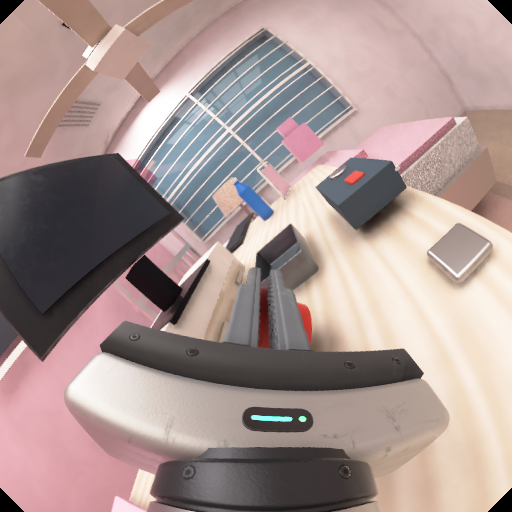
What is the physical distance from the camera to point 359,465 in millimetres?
26

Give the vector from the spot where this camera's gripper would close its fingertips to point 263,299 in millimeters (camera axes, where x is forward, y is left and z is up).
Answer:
(-21, 1, -16)

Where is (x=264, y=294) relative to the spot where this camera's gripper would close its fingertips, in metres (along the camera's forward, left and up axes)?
(-0.013, 0.000, -0.012)

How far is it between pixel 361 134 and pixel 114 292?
291.7 centimetres

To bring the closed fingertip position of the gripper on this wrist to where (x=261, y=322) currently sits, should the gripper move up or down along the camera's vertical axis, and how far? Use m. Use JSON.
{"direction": "down", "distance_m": 0.032}

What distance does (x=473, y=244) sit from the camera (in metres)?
0.120

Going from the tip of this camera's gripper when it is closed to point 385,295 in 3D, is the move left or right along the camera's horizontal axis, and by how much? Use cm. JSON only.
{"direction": "right", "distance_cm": 13.4}

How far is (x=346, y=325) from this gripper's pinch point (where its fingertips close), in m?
0.109

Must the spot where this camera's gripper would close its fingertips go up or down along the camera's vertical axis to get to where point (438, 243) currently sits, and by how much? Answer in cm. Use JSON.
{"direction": "up", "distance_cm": 3.7}

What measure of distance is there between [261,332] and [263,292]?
4.3cm

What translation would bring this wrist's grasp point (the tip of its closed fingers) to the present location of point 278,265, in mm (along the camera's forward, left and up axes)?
(263, -43, 2)

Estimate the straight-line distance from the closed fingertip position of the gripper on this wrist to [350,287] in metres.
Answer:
0.124

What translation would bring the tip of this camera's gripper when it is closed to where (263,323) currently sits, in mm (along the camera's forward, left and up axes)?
(-39, 2, -33)

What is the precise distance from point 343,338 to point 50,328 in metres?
0.393

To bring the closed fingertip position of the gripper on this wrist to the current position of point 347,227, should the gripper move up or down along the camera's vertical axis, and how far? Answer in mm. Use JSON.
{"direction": "up", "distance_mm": 77}

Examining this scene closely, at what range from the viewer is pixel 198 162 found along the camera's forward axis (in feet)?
6.582

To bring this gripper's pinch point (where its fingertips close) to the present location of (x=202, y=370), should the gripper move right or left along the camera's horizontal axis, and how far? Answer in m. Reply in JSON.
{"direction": "left", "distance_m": 0.025}

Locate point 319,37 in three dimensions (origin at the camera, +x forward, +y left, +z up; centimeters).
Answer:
(124.5, -67.2, 231.2)

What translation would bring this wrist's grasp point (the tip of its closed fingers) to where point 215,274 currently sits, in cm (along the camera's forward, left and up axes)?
(30.8, 11.0, -2.3)

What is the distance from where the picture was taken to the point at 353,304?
0.225 meters
